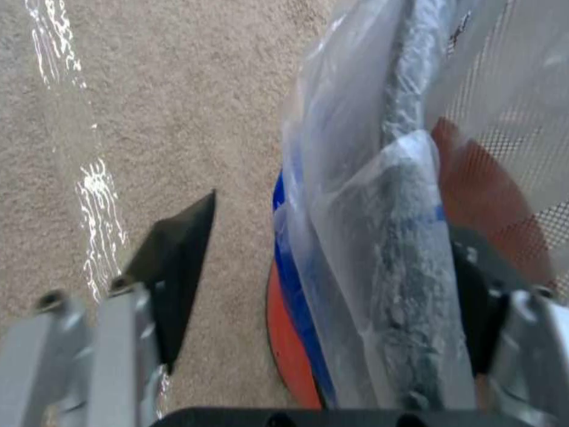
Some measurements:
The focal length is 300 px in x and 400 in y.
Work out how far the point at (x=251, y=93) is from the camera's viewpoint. 36.1 centimetres.
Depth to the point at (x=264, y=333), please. 32.1 centimetres or so.
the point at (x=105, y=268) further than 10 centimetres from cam Yep.
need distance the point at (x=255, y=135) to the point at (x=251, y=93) My estimate is 4.0 centimetres.
